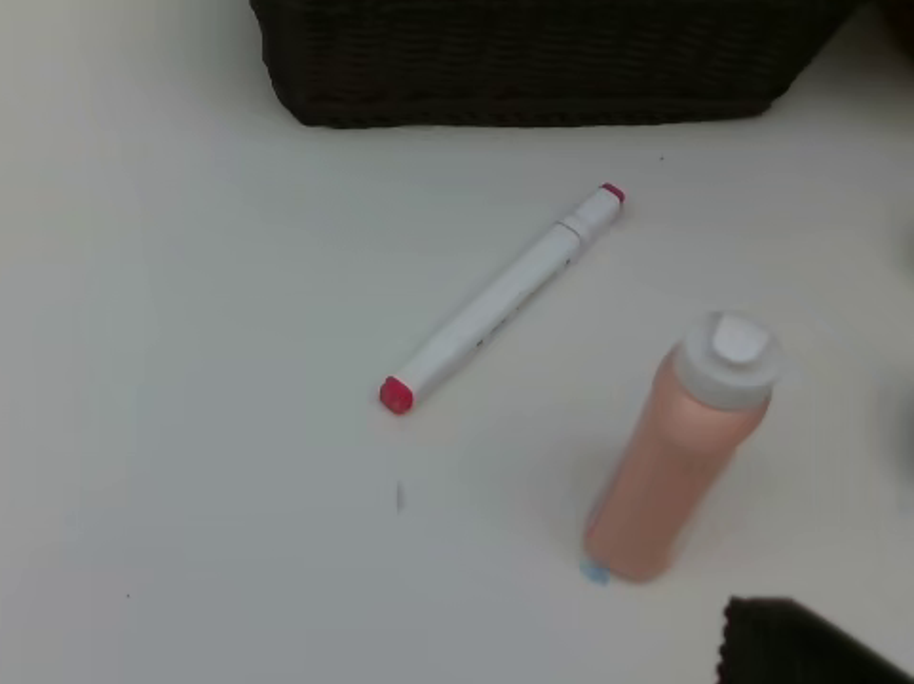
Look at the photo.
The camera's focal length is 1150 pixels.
Query: The marker within 600 mm of the fingers' ends?
A: Yes
B: No
Result: A
Query: In the left-right direction, how far is the bottle from the fingers?
A: 106 mm left
B: 106 mm right
Result: B
Query: Please report the distance between the lens and the bottle.
A: 209 mm
B: 350 mm
C: 125 mm
Result: B
